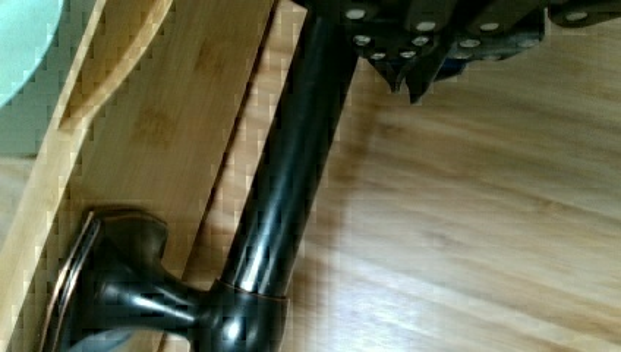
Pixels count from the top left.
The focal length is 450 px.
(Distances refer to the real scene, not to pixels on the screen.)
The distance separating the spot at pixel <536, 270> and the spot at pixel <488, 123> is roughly sixty-eight millimetres.
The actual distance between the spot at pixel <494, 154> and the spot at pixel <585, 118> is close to forty-two millimetres.
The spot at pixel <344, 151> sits two hundred eighteen millimetres from the camera.
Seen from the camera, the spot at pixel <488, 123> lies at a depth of two hundred eight millimetres.
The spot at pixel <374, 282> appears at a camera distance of two hundred five millimetres.
